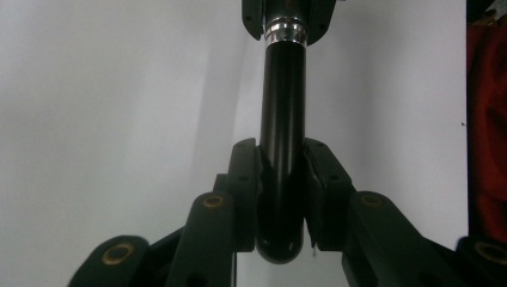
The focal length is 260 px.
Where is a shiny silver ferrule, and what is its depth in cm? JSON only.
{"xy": [286, 30], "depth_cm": 8.9}
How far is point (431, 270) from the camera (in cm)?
4.7
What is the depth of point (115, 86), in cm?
15.0
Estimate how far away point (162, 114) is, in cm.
14.8
